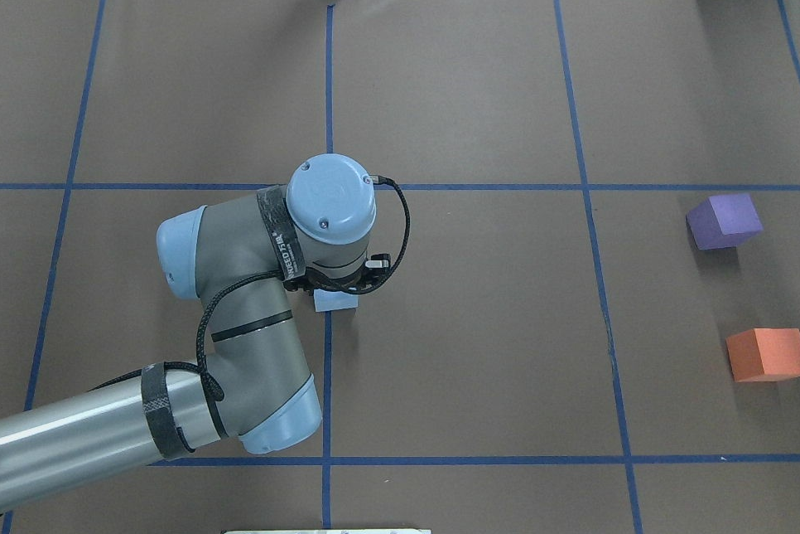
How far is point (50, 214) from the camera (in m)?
0.876
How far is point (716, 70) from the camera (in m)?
0.985
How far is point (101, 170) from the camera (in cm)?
90.1
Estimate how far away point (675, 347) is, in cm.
81.6
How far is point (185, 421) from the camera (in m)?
0.479
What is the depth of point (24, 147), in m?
0.920
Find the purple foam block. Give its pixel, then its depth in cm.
(728, 220), 82.0 cm
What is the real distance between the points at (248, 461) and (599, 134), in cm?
73.2
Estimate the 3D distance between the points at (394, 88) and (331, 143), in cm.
15.1
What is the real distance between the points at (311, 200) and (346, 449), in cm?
41.1
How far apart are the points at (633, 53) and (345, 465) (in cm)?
82.8
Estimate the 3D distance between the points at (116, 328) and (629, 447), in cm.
71.7
